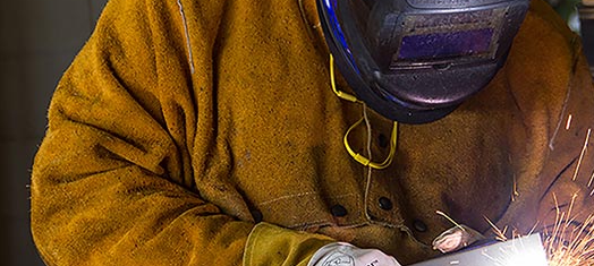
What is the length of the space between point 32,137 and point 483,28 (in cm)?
201

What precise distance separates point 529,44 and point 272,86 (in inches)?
23.2

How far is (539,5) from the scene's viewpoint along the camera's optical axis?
2.30m

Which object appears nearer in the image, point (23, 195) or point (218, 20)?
point (218, 20)

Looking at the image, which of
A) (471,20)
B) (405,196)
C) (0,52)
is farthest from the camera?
(0,52)

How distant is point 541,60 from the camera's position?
2.22 metres

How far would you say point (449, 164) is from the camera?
2100mm

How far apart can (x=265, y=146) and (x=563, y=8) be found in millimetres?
2837

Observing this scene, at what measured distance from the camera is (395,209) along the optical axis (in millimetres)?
2009

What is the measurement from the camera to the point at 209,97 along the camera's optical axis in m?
1.95

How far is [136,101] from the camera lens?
75.4 inches

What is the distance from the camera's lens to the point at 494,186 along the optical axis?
7.11 ft

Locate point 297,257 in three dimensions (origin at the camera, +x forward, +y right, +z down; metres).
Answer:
(1.79, 0.00, 0.20)

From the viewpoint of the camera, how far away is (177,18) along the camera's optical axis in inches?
76.7

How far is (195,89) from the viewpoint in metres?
1.95

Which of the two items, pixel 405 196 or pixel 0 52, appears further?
pixel 0 52

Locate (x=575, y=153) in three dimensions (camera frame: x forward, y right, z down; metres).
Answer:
(2.20, 0.57, 0.04)

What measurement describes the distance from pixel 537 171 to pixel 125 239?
0.84m

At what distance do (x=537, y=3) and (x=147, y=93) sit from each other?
2.89 feet

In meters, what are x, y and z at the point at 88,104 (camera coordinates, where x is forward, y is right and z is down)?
(1.91, -0.36, -0.05)

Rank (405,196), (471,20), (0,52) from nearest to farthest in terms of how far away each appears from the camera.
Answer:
1. (471,20)
2. (405,196)
3. (0,52)

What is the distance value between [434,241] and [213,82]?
0.50 metres

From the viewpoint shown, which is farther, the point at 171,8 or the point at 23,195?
the point at 23,195
